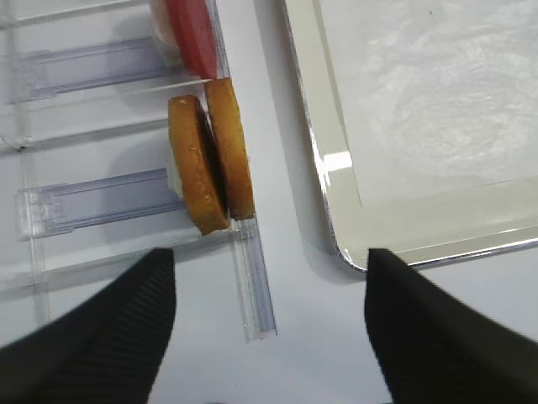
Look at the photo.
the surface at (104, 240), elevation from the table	0 mm
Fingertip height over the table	209 mm
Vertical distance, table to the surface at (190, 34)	77 mm
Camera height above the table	333 mm
